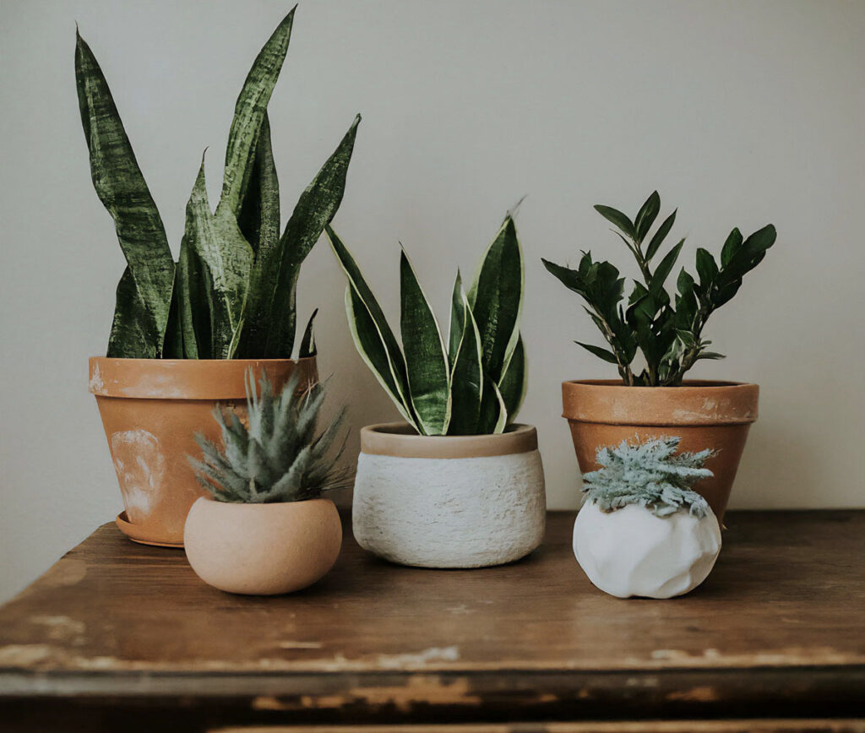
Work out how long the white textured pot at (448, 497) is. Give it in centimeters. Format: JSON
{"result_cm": 16}
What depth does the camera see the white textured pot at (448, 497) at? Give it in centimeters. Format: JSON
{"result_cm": 87}
